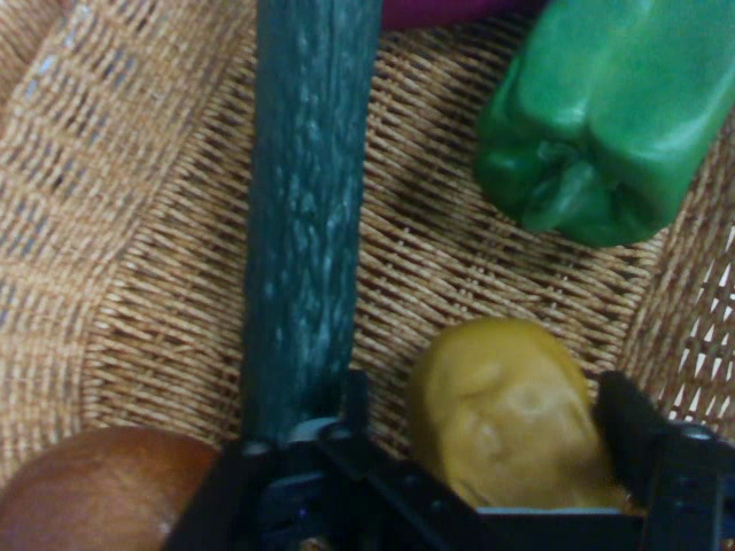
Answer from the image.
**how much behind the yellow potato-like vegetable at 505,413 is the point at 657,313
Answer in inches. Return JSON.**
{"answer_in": 2.0}

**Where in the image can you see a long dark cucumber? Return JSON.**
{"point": [307, 207]}

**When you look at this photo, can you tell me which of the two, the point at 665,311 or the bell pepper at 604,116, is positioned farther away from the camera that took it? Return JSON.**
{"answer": "point at 665,311"}

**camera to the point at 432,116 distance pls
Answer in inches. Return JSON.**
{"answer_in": 10.0}

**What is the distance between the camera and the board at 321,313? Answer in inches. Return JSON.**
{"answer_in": null}

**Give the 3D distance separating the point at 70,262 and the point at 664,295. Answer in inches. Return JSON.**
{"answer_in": 7.9}

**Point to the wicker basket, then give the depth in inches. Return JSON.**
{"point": [137, 231], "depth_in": 9.9}

